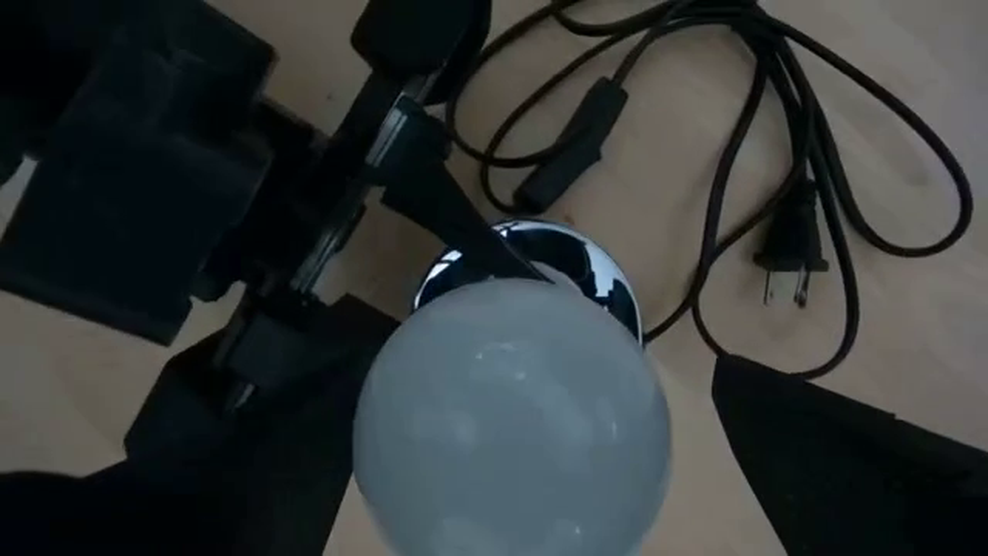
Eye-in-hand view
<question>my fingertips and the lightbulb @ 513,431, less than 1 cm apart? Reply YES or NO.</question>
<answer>NO</answer>
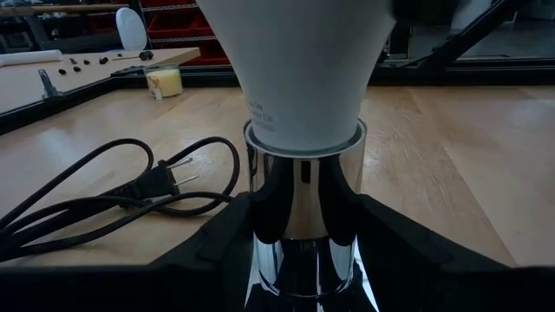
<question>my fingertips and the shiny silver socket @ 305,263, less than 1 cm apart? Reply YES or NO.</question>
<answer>NO</answer>
